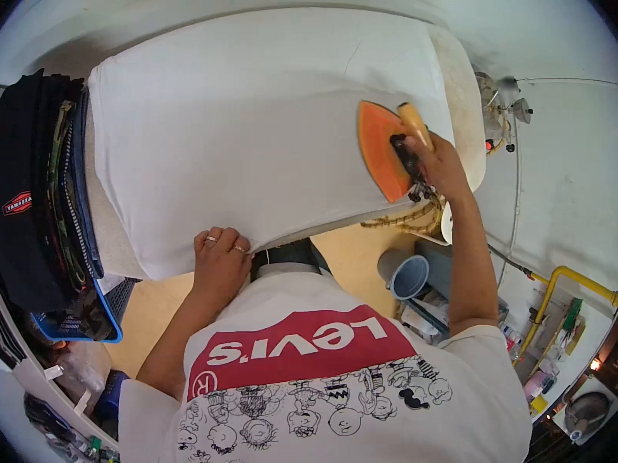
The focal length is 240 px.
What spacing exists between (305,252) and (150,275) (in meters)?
0.395

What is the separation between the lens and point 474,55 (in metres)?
0.617

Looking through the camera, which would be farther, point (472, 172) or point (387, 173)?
point (472, 172)

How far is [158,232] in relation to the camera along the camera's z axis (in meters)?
0.348

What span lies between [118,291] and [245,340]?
0.695 m

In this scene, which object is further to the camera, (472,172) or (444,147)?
(472,172)

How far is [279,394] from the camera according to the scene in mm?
153

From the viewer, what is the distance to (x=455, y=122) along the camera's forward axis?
0.454 meters

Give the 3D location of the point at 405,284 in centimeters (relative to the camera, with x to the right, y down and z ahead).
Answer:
(57.9, 32.0, 132.2)

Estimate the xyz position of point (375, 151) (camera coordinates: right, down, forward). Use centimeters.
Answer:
(12.0, -14.3, 39.8)

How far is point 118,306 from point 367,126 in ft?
2.828

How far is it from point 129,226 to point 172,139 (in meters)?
0.171

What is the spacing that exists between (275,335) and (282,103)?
0.339m

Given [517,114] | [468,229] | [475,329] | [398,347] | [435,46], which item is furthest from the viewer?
[517,114]

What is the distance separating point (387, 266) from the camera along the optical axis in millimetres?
1421

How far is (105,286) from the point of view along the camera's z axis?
48.1 cm

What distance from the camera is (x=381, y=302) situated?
5.117 ft

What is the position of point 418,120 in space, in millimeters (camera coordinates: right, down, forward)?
(166, -166, 301)

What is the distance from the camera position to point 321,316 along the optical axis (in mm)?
232

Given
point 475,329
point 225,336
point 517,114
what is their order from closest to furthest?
1. point 225,336
2. point 475,329
3. point 517,114

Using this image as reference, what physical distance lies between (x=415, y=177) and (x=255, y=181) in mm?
294

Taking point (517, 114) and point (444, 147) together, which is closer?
point (444, 147)

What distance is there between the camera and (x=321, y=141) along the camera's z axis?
0.383 metres
